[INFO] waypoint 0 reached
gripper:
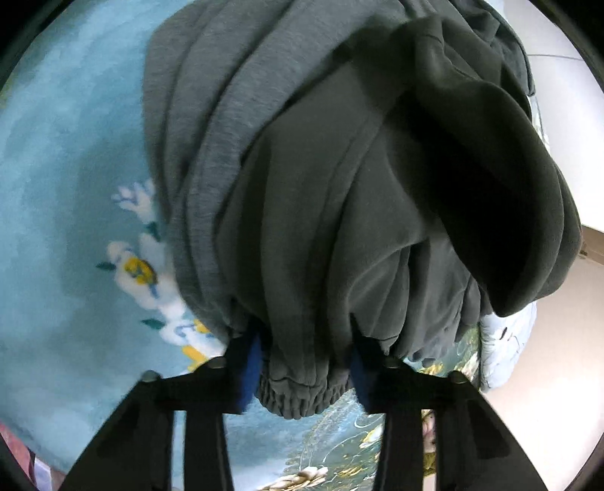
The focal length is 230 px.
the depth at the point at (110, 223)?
10.7 cm
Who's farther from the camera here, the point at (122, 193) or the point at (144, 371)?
the point at (144, 371)
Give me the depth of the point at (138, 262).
12.2 cm
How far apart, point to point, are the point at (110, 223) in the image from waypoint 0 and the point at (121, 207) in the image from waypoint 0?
1.3 cm
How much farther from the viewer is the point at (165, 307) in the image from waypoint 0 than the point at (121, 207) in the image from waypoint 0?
2.8 cm
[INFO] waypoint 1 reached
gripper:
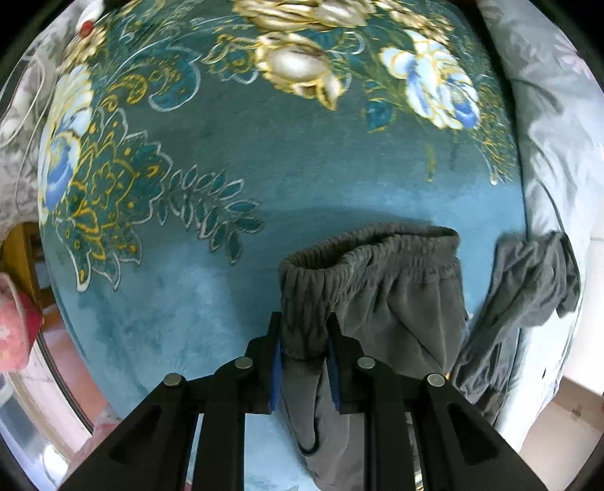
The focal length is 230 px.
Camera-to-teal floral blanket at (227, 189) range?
18.6 cm
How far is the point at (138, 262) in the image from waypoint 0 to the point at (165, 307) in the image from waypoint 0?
3.6 cm
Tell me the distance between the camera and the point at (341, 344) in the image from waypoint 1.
9.0 cm
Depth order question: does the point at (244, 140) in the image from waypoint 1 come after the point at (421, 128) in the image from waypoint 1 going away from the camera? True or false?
false
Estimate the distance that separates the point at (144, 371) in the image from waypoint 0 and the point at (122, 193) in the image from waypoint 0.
13.2 cm
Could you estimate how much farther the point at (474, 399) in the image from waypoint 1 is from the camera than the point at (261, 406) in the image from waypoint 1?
21.5 cm
